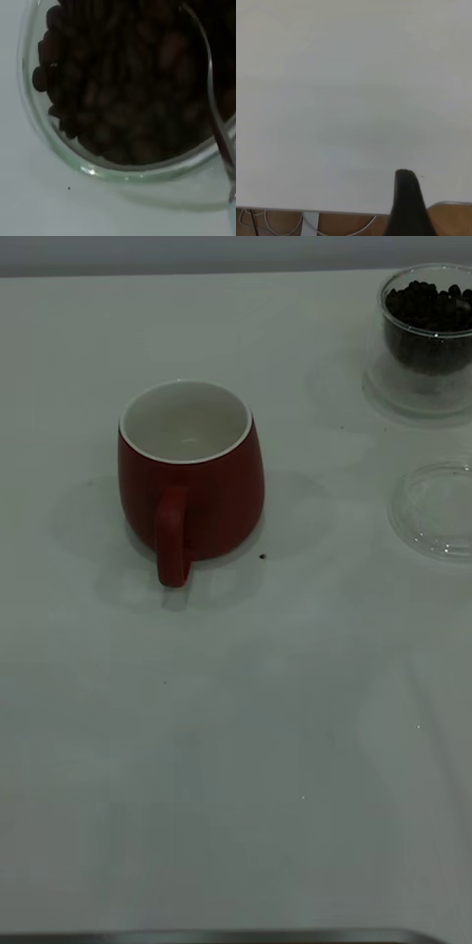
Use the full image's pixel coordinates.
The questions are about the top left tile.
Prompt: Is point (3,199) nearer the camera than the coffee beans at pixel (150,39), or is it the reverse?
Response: I'd say the coffee beans at pixel (150,39).

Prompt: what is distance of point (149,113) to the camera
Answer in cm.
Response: 20.6 cm, roughly.

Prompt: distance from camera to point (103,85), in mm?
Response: About 211 mm.

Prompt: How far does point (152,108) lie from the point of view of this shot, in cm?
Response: About 20.6 cm.

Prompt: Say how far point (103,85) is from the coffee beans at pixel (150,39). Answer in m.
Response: Close to 0.019 m.

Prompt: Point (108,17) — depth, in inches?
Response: Looks like 8.4 in.

